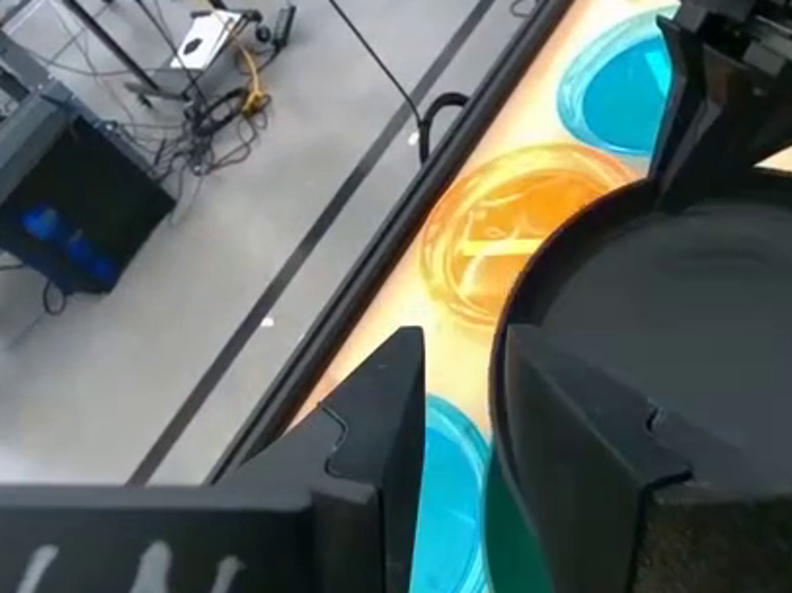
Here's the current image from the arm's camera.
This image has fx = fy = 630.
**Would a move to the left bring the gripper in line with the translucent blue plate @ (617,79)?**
no

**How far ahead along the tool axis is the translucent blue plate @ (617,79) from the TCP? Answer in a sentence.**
Ignoring sideways offset, the translucent blue plate @ (617,79) is ahead of the fingertips along the gripper's pointing direction by 41.9cm.

